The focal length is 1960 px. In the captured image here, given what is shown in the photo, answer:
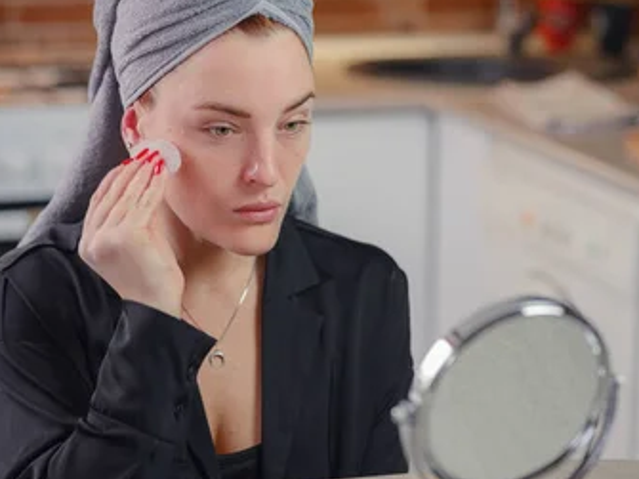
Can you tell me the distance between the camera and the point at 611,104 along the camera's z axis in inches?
158

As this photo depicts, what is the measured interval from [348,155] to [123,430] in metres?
2.48

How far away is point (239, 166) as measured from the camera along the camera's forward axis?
199 cm

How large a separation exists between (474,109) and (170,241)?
2.18 metres

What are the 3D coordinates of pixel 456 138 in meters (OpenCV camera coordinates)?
(0.30, -0.22, 4.28)

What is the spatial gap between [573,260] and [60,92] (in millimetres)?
1195

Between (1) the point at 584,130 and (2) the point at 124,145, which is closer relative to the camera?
(2) the point at 124,145

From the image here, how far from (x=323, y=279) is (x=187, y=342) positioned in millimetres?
328

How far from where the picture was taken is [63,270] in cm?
208

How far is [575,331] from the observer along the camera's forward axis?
5.25 feet

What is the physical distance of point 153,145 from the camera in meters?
2.00

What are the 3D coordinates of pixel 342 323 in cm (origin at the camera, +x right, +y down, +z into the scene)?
(3, 9, 216)

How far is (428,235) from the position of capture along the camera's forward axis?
174 inches

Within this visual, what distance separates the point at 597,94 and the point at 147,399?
2359mm

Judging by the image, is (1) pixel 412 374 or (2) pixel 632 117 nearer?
(1) pixel 412 374

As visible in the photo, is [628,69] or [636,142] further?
[628,69]

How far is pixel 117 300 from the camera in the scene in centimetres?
206

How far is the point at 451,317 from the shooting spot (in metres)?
4.39

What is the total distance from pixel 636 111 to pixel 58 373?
7.36 ft

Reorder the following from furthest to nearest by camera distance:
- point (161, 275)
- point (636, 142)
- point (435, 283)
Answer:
1. point (435, 283)
2. point (636, 142)
3. point (161, 275)

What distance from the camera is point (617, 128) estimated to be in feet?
13.1

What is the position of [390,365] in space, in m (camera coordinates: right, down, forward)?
(0.08, 0.14, 2.19)

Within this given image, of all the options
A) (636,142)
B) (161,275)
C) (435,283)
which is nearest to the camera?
(161,275)
